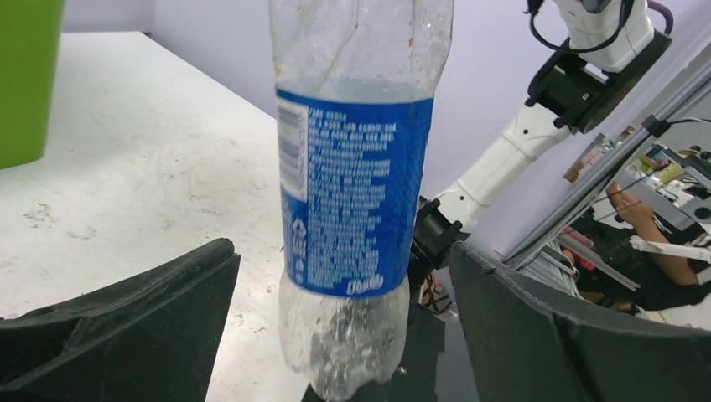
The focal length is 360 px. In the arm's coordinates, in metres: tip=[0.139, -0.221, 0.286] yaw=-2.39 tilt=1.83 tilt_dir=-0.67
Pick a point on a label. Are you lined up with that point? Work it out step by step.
Label: at (351, 144)
Going straight down, the gripper lands at: (341, 246)
Offset right in the picture ≈ -0.020 m (measured in the arm's xy plane; from this camera angle, the point appears right of the landing spot)
Offset up in the picture ≈ -0.008 m (measured in the arm's xy plane; from this camera angle, the point appears above the landing spot)
Picture right, in the arm's axes = (cos(yaw), sin(yaw)) = (cos(-2.39), sin(-2.39)) = (-0.731, -0.683)
Picture up, in the arm's axes = (-sin(yaw), cos(yaw)) = (0.683, -0.731)
Move = offset right × picture right + offset up × picture up = -0.020 × (-0.731, -0.683) + (-0.008) × (0.683, -0.731) = (0.009, 0.020) m
Goal = tip + move = (0.139, -0.221) + (0.009, 0.020) = (0.148, -0.201) m
Length of the move = √(0.009² + 0.020²) = 0.022 m
Lined up (within 0.02 m)? 0.022 ≥ 0.02, so no
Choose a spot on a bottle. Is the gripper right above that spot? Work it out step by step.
Bottle: at (361, 50)
Going straight down, the gripper lands at: (341, 246)
Offset right in the picture ≈ -0.030 m (measured in the arm's xy plane; from this camera angle, the point appears right of the landing spot)
Offset up in the picture ≈ 0.000 m
Picture right, in the arm's axes = (cos(yaw), sin(yaw)) = (cos(-2.39), sin(-2.39)) = (-0.731, -0.683)
Picture up, in the arm's axes = (-sin(yaw), cos(yaw)) = (0.683, -0.731)
Move = offset right × picture right + offset up × picture up = -0.030 × (-0.731, -0.683) + 0.000 × (0.683, -0.731) = (0.022, 0.020) m
Goal = tip + move = (0.139, -0.221) + (0.022, 0.020) = (0.161, -0.201) m
Length of the move = √(0.022² + 0.020²) = 0.030 m
Lined up (within 0.02 m)? 0.030 ≥ 0.02, so no
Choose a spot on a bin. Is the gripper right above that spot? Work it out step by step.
Bin: at (21, 110)
Going straight down, the gripper lands at: (341, 246)
Offset right in the picture ≈ -0.296 m
Offset up in the picture ≈ 0.256 m
Picture right, in the arm's axes = (cos(yaw), sin(yaw)) = (cos(-2.39), sin(-2.39)) = (-0.731, -0.683)
Picture up, in the arm's axes = (-sin(yaw), cos(yaw)) = (0.683, -0.731)
Move = offset right × picture right + offset up × picture up = -0.296 × (-0.731, -0.683) + 0.256 × (0.683, -0.731) = (0.391, 0.015) m
Goal = tip + move = (0.139, -0.221) + (0.391, 0.015) = (0.530, -0.206) m
Length of the move = √(0.391² + 0.015²) = 0.391 m
Lined up (within 0.02 m)? 0.391 ≥ 0.02, so no
